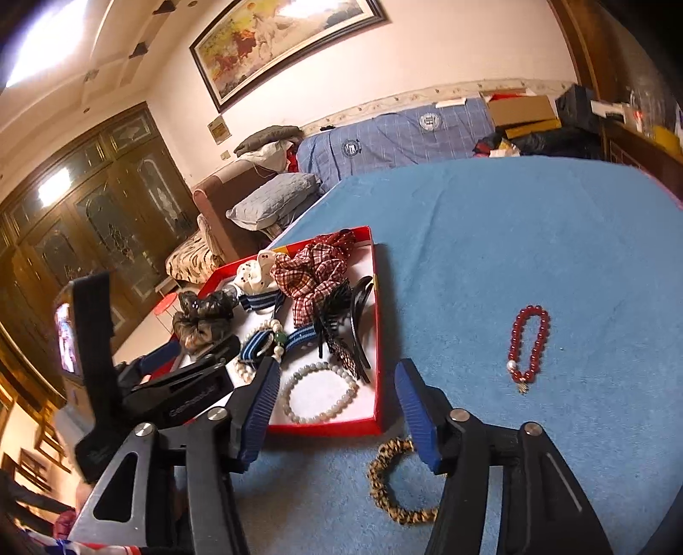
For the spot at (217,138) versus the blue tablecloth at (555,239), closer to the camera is the blue tablecloth at (555,239).
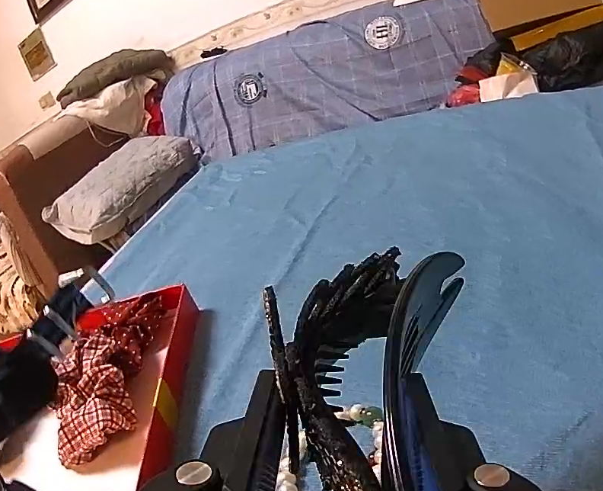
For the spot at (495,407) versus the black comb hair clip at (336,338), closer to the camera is the black comb hair clip at (336,338).
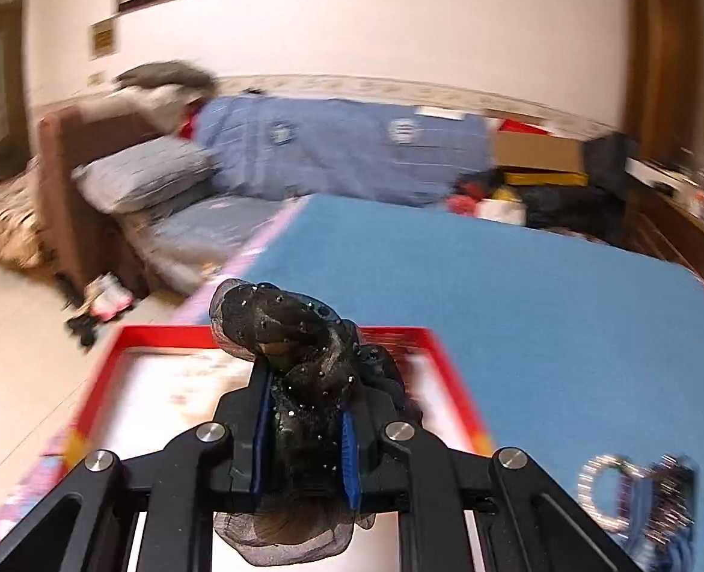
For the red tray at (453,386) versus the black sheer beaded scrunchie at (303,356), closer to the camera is the black sheer beaded scrunchie.
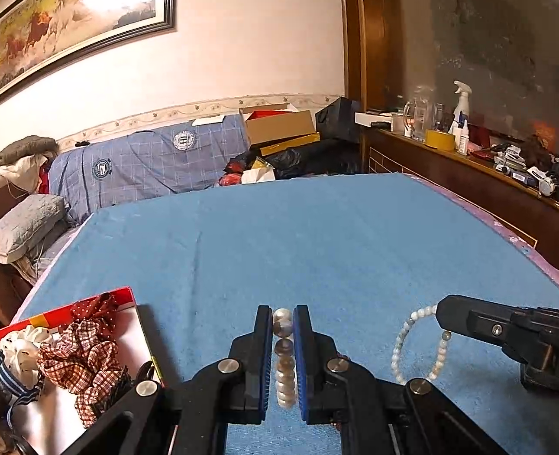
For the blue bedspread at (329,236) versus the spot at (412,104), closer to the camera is the blue bedspread at (329,236).
